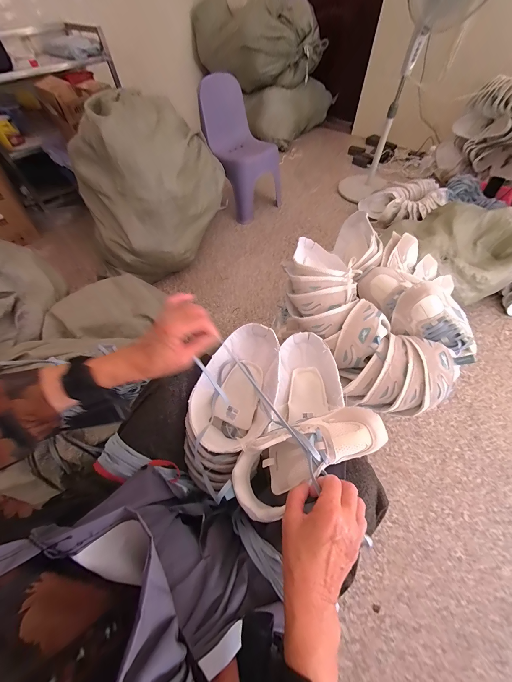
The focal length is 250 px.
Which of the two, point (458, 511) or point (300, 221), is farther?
point (300, 221)

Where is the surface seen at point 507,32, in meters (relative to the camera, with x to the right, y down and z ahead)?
(1.307, -1.606, 1.300)

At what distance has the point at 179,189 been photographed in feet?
2.940

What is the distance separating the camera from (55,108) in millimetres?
1408

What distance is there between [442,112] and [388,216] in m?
1.094

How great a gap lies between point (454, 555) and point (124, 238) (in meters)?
1.586

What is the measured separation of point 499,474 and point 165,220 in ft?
4.756

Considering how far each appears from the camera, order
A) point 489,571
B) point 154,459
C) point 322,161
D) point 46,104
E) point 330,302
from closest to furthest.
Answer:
point 154,459 < point 330,302 < point 489,571 < point 46,104 < point 322,161

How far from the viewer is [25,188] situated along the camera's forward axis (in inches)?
54.78

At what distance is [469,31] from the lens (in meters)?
1.337

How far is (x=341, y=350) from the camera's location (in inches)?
21.22

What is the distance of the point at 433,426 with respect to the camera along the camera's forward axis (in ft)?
2.778

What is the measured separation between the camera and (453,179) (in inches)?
53.81

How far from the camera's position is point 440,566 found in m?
0.661

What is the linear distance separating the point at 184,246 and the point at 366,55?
192.5 centimetres

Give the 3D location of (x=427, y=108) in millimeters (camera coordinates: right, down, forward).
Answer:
(1132, -1537, 1651)

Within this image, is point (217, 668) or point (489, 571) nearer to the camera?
point (217, 668)

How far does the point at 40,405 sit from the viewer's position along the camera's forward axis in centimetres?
30.1

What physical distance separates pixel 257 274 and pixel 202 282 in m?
0.284

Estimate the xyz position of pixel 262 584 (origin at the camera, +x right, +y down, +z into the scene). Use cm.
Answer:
(0.9, 31.4, 32.2)

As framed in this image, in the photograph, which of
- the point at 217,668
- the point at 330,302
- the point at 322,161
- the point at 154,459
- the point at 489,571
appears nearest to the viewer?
the point at 217,668

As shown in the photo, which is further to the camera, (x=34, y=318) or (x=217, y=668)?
(x=34, y=318)

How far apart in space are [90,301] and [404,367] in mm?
949
